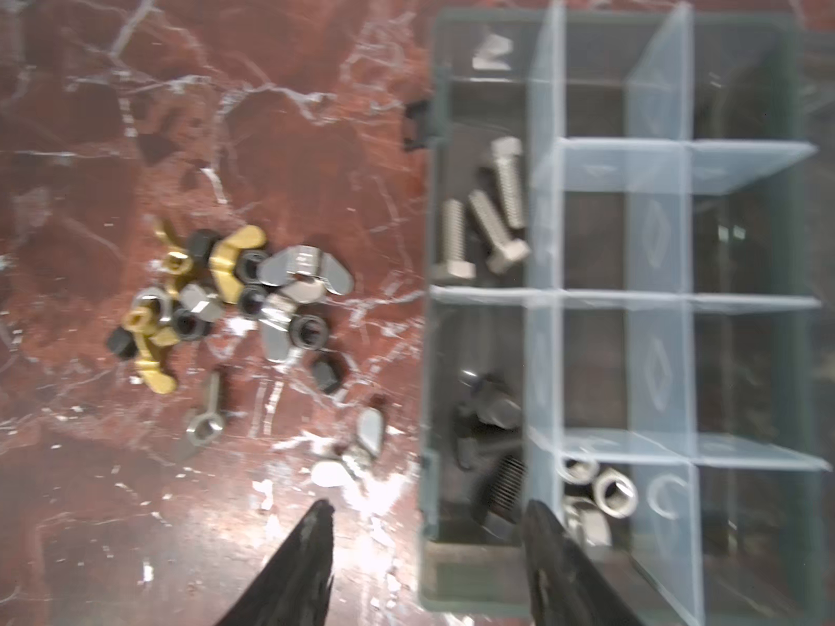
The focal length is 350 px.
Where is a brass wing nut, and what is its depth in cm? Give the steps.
Location: (247, 238)
Opposite edges: (218, 289), (249, 224)
Size in the image = sqrt((249 - 218)^2 + (289 - 224)^2) = 72 px
Actual size ≈ 4.4 cm
Depth = focal length * actual size / size in the image = 350 * 4.4 / 72 = 21.4 cm
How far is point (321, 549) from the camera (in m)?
0.08
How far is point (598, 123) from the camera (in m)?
0.24
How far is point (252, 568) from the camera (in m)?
0.22
